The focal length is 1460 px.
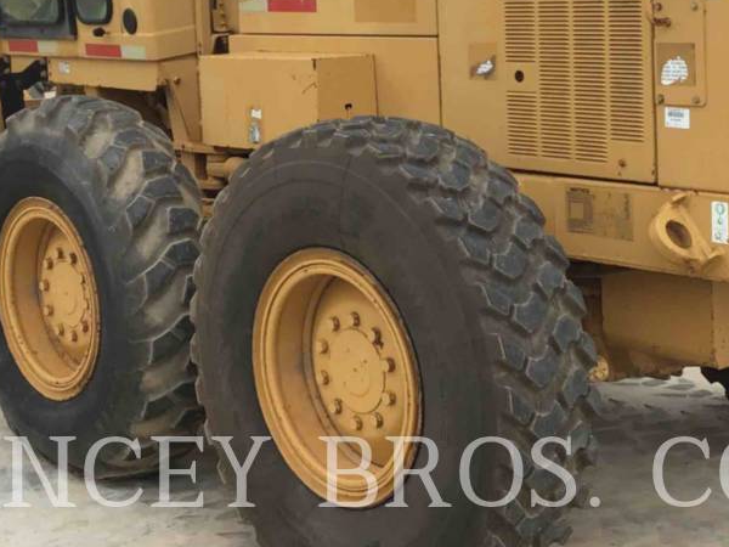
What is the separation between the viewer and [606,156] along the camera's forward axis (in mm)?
4024

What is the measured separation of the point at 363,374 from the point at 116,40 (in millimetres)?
1970

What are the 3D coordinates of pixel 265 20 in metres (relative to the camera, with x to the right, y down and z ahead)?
(-0.34, -0.88, 5.00)

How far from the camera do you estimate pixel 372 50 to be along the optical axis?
4.65 meters

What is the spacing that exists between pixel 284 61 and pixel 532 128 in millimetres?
915

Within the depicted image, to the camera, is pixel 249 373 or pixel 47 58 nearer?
pixel 249 373

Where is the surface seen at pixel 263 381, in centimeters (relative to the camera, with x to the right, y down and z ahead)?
(-29, 30, 419)

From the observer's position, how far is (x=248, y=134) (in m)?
4.92

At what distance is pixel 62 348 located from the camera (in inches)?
209

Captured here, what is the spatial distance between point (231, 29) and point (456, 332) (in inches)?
78.6

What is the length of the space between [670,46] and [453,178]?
0.68 meters

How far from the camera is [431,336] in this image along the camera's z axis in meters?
3.68

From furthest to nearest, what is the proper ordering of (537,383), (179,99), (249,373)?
1. (179,99)
2. (249,373)
3. (537,383)

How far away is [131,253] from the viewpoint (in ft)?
15.2

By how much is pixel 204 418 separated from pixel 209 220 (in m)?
0.72

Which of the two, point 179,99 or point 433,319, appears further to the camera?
point 179,99

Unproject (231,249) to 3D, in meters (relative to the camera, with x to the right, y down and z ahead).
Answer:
(-0.38, -0.07, 4.20)

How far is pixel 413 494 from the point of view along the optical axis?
3.80m

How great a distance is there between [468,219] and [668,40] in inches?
29.1

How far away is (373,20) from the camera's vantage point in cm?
461

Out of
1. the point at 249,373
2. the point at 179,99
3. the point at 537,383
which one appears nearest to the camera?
the point at 537,383

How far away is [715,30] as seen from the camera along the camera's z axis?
370 centimetres

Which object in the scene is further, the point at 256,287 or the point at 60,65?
the point at 60,65
